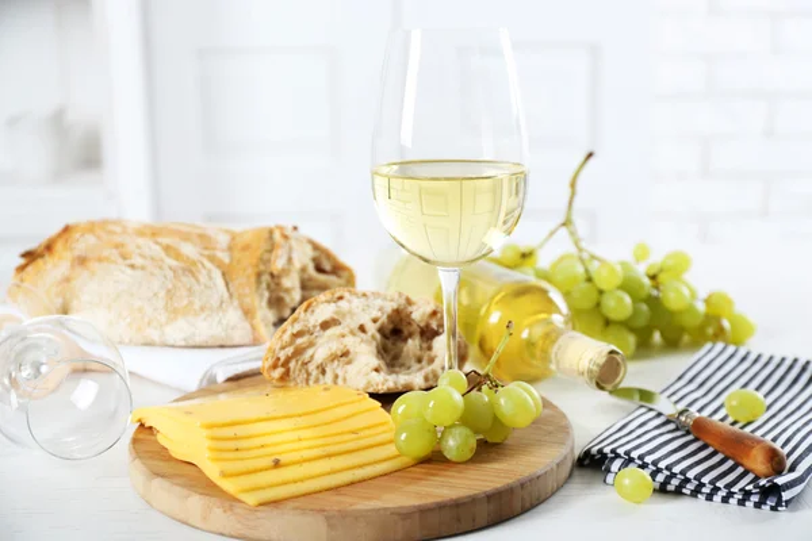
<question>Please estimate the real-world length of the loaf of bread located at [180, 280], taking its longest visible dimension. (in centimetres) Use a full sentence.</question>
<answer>The maximum extent of the loaf of bread located at [180, 280] is roughly 22.7 cm.</answer>
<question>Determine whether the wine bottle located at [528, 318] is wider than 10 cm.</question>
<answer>No</answer>
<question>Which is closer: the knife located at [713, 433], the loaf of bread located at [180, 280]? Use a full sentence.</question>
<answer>Weighing the knife located at [713, 433] against the loaf of bread located at [180, 280] for camera distance, the nearer is the knife.</answer>
